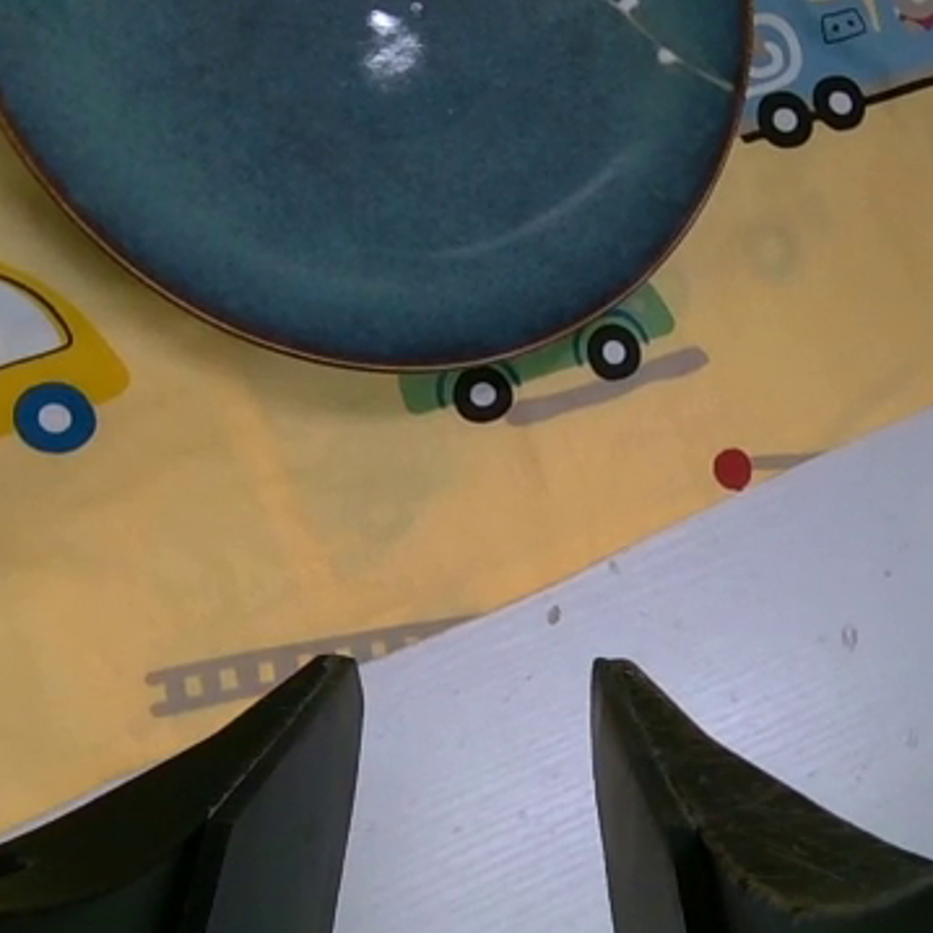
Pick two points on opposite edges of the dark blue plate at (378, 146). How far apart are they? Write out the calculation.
Physical span ≈ 18.8 cm
Opposite edges: (19, 148), (728, 148)
Span in the image = 728 − 19 = 709 px
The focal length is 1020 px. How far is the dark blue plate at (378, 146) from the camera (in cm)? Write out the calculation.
Depth = focal length × physical span ÷ span in the image = 1020 × 18.8 ÷ 709 = 27.0 cm
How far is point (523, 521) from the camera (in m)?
0.307
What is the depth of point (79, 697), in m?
0.269
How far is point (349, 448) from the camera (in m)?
0.289
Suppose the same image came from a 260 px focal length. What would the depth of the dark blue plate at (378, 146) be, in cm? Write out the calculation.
Depth = focal length × physical span ÷ span in the image = 260 × 18.8 ÷ 709 = 6.9 cm
